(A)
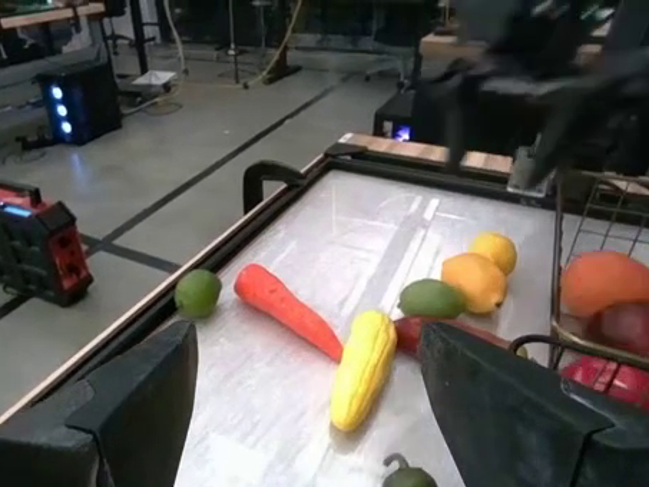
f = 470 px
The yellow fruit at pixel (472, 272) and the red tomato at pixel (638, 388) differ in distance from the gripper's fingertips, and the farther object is the yellow fruit.
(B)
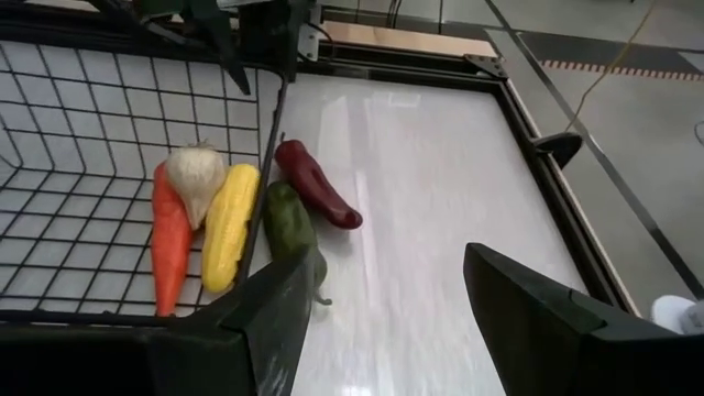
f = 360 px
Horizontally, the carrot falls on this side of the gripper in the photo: left
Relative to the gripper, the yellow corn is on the left.
